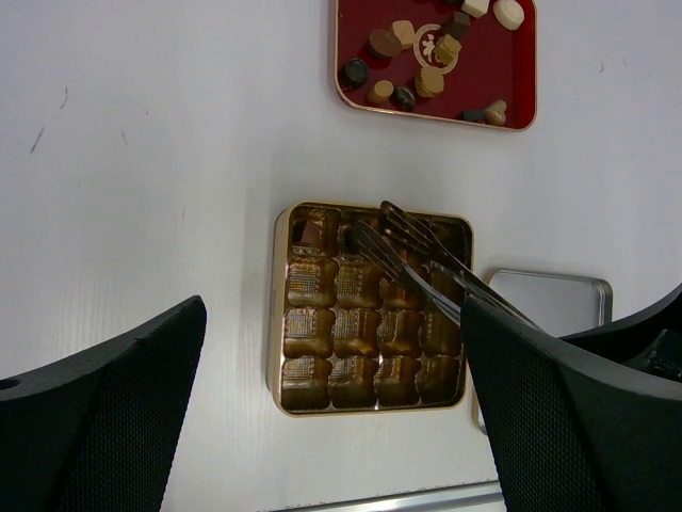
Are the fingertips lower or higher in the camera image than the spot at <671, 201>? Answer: lower
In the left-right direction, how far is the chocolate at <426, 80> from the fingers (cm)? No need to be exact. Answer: 9cm to the right
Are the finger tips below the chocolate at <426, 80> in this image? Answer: yes
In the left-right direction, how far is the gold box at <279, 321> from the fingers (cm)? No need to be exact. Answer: 5cm to the left
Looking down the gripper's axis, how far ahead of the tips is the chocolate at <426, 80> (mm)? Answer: around 327mm
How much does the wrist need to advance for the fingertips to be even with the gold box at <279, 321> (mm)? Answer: around 102mm
